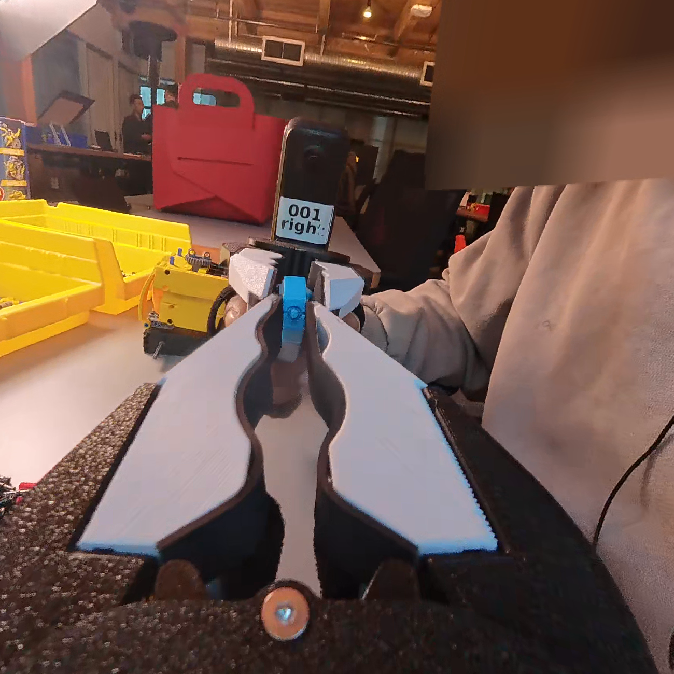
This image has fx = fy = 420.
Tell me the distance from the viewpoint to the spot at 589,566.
Looks like 64 millimeters.
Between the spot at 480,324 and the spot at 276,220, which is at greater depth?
I think the spot at 480,324.
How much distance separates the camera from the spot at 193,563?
Roughly 62 millimeters from the viewpoint.
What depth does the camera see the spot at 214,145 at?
Somewhere near 1032 millimeters.
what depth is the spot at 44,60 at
I'd say 3866 millimeters.
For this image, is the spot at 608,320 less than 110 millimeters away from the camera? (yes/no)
no
